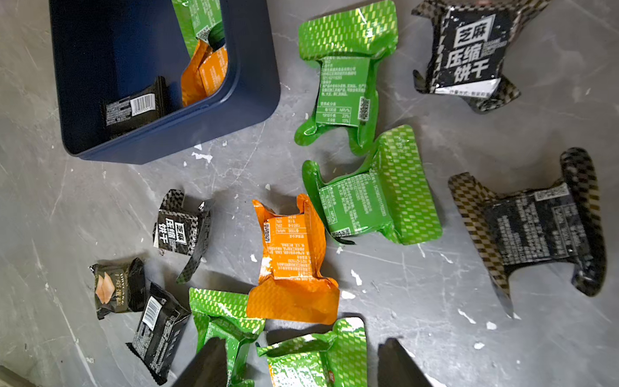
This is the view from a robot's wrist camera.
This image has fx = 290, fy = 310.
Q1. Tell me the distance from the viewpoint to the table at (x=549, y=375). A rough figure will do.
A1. 17 centimeters.

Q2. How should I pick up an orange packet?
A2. Grip it gently around its thick middle, so the wrapper doesn't tear and the contents aren't crushed.

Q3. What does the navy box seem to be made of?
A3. The navy box looks like it is made of plastic.

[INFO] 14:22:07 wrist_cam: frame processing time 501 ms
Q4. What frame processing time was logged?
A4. The logged frame processing time was 501 ms.

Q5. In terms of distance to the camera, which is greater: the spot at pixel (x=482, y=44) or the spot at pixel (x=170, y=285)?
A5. The spot at pixel (x=170, y=285).

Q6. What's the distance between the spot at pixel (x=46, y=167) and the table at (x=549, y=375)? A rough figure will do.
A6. 51 centimeters.

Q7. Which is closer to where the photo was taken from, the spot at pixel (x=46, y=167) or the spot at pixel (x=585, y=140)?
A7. The spot at pixel (x=585, y=140).

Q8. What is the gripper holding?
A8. Nothing clearly; it looks open

